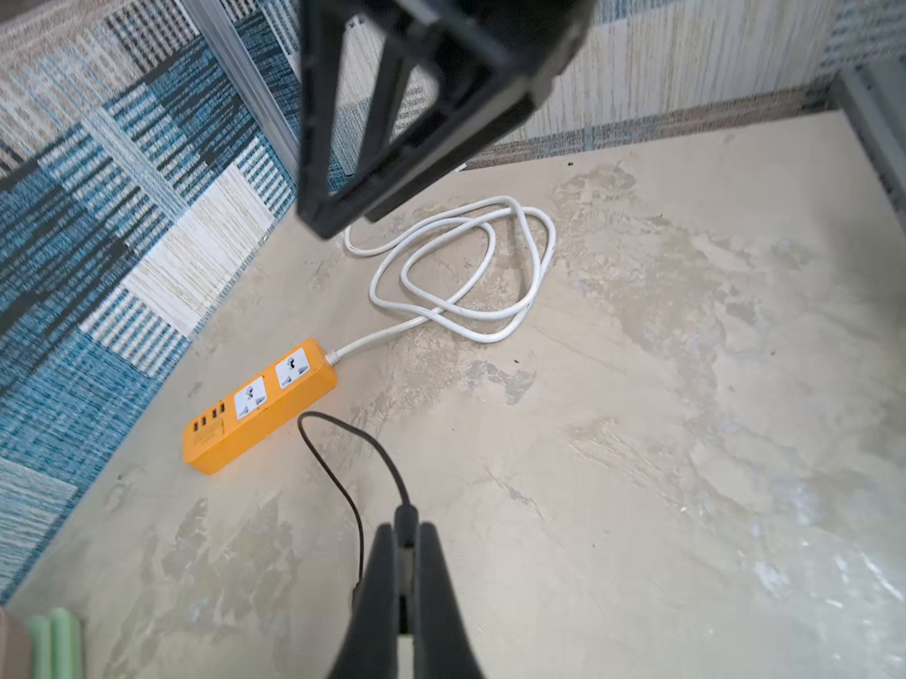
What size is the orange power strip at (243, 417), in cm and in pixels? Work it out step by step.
True span ≈ 15.9 cm
Endpoints: (184, 459), (325, 360)
Span in pixels = √((325 - 184)² + (459 - 360)²) = 172 px
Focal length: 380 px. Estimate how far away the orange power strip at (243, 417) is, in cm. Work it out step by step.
Distance = focal length × true span / span in pixels = 380 × 15.9 / 172 = 35.1 cm
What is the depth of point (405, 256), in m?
0.475
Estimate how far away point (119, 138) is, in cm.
48.1
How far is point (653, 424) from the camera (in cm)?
25.8
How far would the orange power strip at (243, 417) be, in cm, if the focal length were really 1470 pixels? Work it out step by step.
Distance = focal length × true span / span in pixels = 1470 × 15.9 / 172 = 135.9 cm
